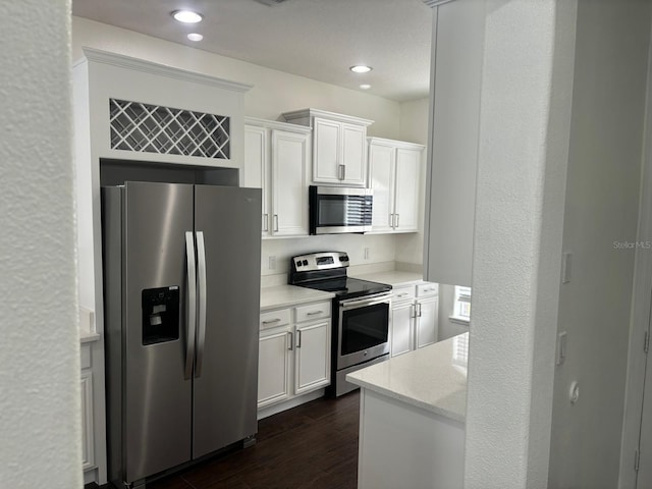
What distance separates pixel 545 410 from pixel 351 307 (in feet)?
8.47

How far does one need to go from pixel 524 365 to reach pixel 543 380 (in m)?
0.13

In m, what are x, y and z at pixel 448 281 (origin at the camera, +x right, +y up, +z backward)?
(0.45, -0.14, -1.85)

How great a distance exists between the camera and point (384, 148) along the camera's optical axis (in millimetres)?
4801

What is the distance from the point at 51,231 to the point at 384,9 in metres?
2.77

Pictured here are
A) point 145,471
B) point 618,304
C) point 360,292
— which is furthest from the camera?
point 360,292

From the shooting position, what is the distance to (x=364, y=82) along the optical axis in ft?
14.8

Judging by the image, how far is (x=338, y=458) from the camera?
3148 mm

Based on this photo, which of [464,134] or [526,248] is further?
[464,134]

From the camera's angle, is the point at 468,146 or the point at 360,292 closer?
the point at 468,146

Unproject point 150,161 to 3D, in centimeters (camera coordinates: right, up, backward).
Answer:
(-100, 47, -286)

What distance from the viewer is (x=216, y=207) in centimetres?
289

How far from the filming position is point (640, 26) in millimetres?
2133

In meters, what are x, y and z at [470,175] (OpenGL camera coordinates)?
(0.51, 0.24, -1.78)

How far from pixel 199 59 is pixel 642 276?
3121 mm

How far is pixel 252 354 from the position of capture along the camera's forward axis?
3.17 m

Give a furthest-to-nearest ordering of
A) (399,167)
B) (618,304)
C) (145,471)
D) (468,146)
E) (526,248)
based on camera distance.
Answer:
(399,167) > (145,471) > (618,304) > (468,146) > (526,248)

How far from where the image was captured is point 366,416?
6.91ft

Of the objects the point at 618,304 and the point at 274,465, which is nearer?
the point at 618,304

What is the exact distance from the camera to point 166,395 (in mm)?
2787

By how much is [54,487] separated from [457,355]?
2.23 meters

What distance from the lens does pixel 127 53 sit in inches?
128

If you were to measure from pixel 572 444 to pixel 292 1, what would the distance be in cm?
243
